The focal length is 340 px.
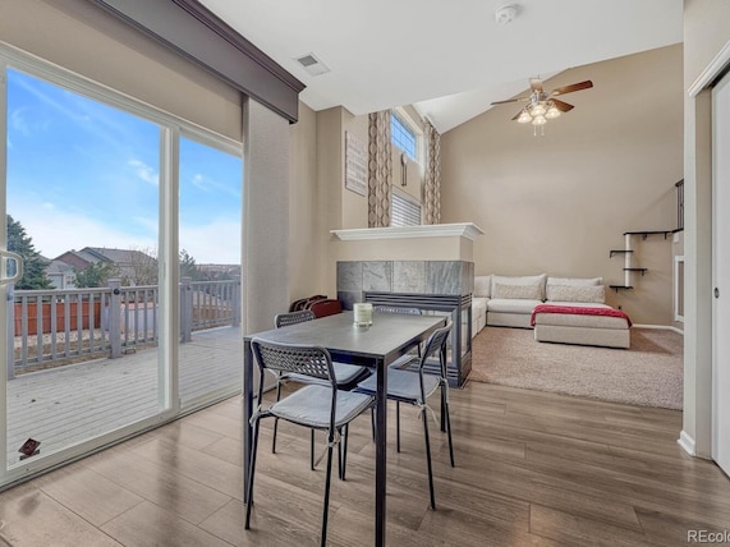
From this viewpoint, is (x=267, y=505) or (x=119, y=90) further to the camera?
(x=119, y=90)

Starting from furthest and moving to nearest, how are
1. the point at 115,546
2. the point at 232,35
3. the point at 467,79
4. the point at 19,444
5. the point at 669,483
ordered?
the point at 467,79 > the point at 232,35 > the point at 19,444 > the point at 669,483 > the point at 115,546

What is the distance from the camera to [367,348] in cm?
141

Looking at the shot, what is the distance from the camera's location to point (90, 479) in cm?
171

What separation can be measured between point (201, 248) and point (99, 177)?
809mm

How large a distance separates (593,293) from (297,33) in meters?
5.96

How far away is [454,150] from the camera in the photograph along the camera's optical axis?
7498 mm

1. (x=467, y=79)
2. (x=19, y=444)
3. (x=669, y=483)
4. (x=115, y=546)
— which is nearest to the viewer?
(x=115, y=546)

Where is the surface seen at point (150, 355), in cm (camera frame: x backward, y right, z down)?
(-369, -233, 89)

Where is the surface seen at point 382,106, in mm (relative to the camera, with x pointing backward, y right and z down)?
(-3724, 188, -1801)

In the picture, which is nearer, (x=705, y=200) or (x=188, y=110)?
(x=705, y=200)

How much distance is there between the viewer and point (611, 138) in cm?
630

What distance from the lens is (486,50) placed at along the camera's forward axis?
2.74m

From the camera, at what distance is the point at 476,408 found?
261 cm

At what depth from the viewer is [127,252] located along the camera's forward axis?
2408 mm

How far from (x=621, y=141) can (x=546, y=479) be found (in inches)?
266

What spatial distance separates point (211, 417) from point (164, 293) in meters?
0.95

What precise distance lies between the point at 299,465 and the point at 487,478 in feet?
3.19

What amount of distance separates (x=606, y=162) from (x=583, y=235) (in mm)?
1358

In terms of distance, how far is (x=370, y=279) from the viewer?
3.45 meters

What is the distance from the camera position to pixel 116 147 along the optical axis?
2.30 meters

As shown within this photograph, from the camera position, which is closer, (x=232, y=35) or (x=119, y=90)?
(x=119, y=90)

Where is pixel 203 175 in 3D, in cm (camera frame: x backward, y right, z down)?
(-282, -133, -81)
